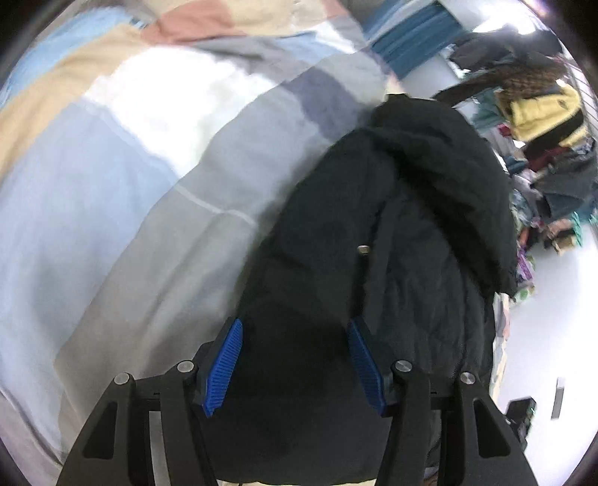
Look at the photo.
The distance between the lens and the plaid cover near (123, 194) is 0.12 metres.
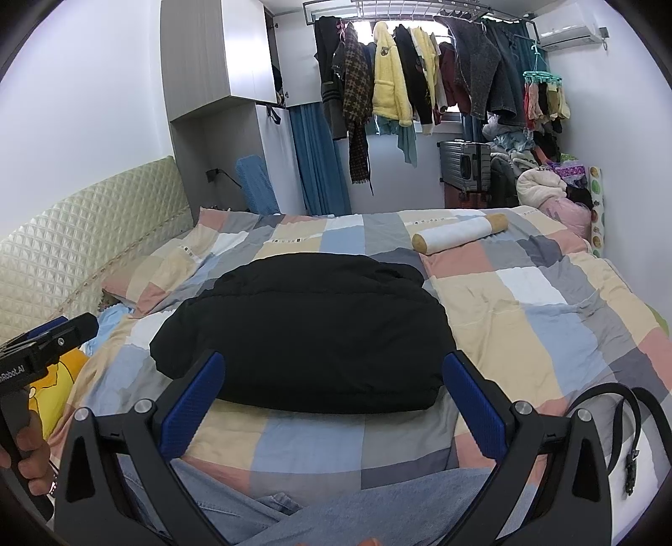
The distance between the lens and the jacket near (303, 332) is 0.36 metres.
